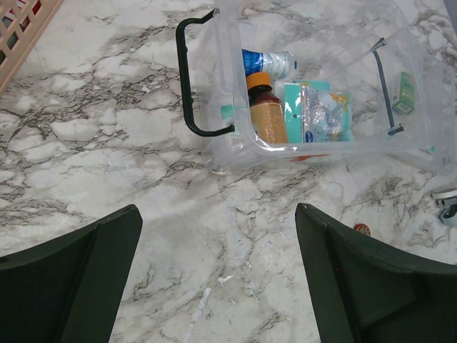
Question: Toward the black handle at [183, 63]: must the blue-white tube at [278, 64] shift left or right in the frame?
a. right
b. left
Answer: b

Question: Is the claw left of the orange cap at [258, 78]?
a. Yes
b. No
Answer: a

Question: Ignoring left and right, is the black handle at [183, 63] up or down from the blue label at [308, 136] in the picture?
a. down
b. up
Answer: b

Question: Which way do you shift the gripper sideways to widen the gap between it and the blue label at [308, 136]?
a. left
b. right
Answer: a

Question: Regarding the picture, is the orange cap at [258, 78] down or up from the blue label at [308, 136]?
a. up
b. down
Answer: a

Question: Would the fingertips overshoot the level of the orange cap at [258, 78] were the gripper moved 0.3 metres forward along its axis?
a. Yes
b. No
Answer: a

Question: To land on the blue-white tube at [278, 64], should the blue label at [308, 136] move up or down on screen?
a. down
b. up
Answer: b

